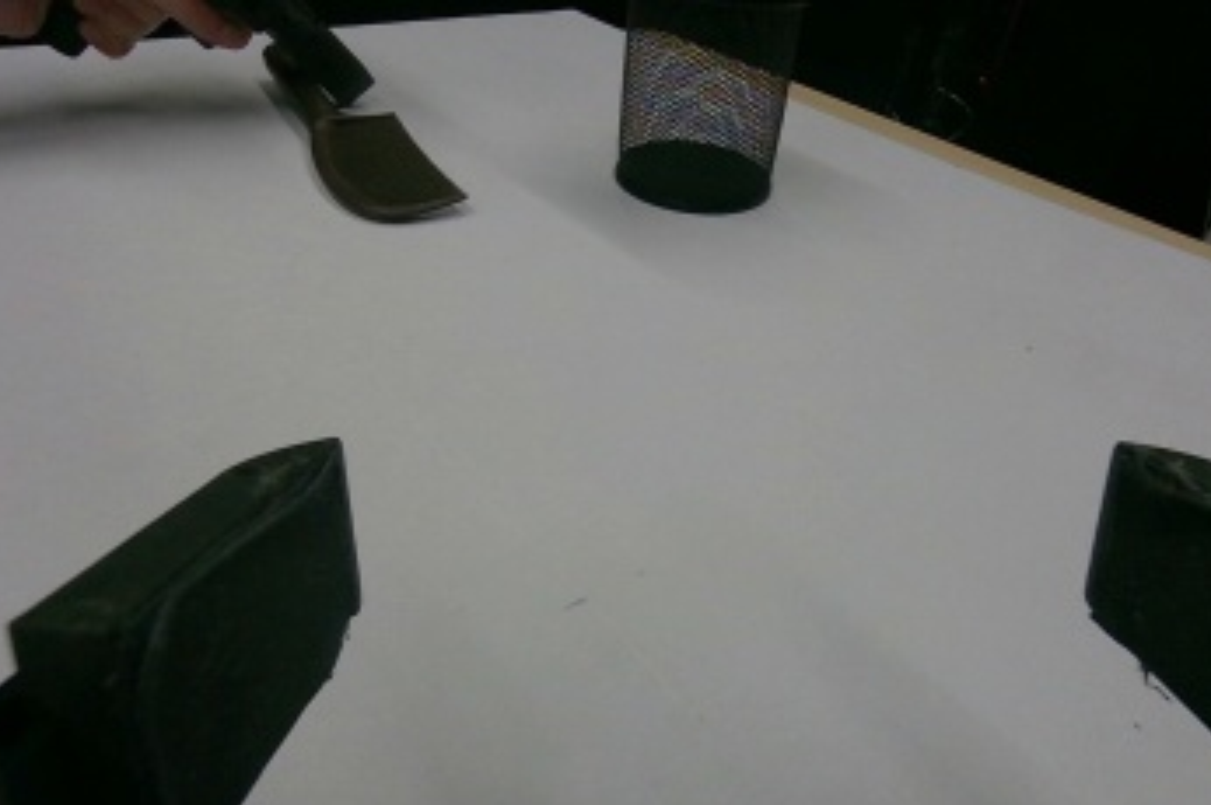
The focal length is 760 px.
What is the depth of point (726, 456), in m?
0.23
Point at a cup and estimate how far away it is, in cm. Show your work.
Pixel: (712, 47)
Edges: (625, 98), (782, 109)
Span in pixels = √((782 - 625)² + (109 - 98)²) = 157 px
Real span ≈ 7.4 cm
Distance from the camera = focal length × real span / span in pixels = 760 × 7.4 / 157 = 35.8 cm
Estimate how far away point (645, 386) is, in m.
0.26
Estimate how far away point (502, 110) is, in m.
0.46
